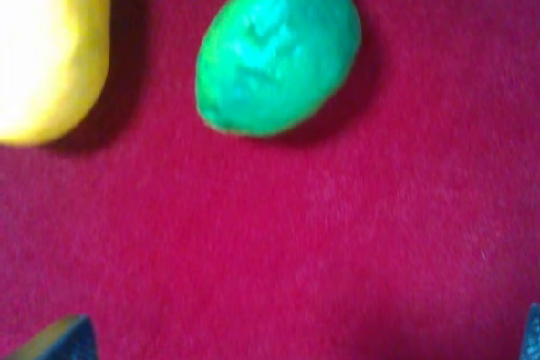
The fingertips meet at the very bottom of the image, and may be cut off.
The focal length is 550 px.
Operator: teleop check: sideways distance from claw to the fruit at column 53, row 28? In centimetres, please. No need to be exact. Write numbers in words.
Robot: Left: ten centimetres
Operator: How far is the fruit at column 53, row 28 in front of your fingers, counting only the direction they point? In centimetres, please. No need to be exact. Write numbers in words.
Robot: Fourteen centimetres
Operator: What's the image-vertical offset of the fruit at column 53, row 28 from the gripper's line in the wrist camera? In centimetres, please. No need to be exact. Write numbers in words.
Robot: Up: six centimetres
